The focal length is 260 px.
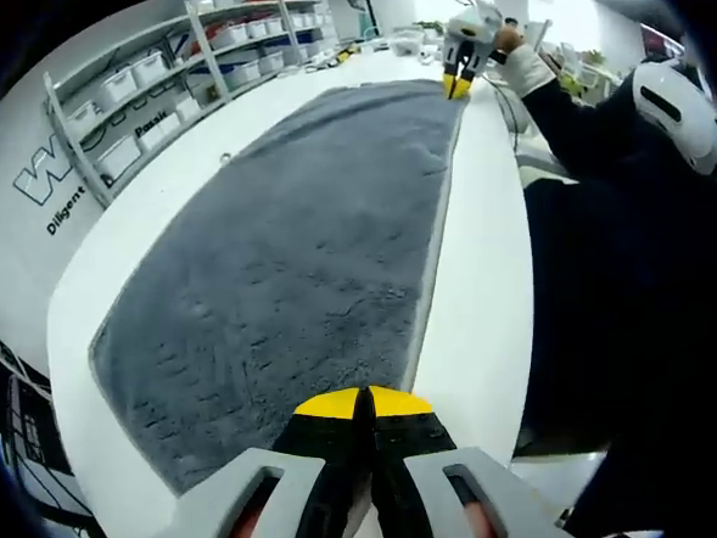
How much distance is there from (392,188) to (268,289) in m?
0.130

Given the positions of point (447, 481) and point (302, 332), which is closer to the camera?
point (447, 481)

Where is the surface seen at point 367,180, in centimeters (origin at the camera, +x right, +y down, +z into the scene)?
(0.8, -8.0, 22.5)

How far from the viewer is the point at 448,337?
12.7cm

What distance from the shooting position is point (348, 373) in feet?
0.412

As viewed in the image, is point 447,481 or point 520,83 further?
point 520,83

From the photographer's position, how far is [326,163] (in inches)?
10.32

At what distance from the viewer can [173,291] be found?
0.192 m

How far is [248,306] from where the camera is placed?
165mm

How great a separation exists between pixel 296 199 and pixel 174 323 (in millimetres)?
156

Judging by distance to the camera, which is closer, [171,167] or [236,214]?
[236,214]

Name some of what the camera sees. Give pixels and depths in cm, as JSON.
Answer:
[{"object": "grey towel", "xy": [287, 269], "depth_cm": 17.7}]

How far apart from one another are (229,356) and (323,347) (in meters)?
0.064

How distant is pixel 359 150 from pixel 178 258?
0.228m

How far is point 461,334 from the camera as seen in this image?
127 millimetres

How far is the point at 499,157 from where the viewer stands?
221 millimetres

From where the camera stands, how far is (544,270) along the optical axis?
0.222 metres

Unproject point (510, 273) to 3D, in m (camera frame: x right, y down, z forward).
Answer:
(0.096, 0.002, 0.142)
